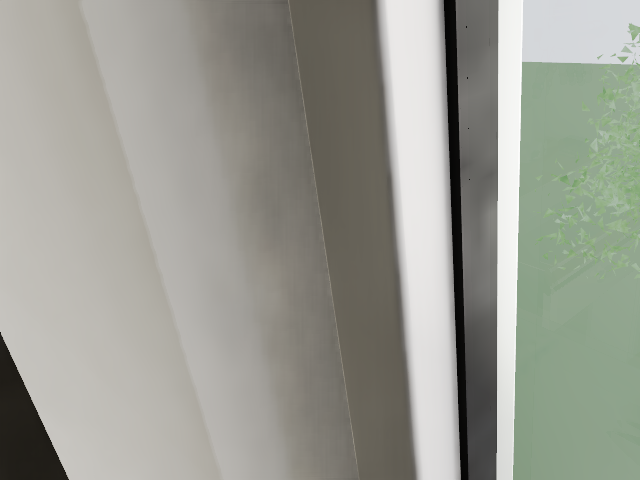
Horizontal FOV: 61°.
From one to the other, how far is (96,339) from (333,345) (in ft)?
0.43

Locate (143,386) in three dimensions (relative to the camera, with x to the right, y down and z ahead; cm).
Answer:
(-7.8, 6.5, 24.2)

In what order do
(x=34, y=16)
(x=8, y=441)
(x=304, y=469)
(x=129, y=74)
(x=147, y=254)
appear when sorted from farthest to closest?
(x=8, y=441) → (x=304, y=469) → (x=147, y=254) → (x=129, y=74) → (x=34, y=16)

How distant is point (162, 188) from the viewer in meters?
0.22

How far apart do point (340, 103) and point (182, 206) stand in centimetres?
8.2

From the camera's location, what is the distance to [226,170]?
9.36 inches

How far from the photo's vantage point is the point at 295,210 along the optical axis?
0.27m

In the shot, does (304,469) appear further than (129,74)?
Yes

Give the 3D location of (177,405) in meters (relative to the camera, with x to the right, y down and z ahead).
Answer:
(-0.067, 0.077, 0.255)

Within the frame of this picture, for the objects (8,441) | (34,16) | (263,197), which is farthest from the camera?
(8,441)

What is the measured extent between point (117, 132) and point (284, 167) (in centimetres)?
7.8

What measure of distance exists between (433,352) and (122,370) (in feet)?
0.43

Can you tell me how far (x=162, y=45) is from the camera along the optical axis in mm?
207

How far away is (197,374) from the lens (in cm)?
25.7

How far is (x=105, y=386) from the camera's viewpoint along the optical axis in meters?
0.23

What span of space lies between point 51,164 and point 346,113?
0.351 feet

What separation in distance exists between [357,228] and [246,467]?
0.16 metres

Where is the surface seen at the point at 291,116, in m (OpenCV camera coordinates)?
(-0.013, -0.057, 0.250)

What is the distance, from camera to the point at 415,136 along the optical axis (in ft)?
0.62

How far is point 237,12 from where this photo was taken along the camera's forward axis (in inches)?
8.71

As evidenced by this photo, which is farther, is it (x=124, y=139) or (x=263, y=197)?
(x=263, y=197)

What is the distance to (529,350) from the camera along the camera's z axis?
16.08m
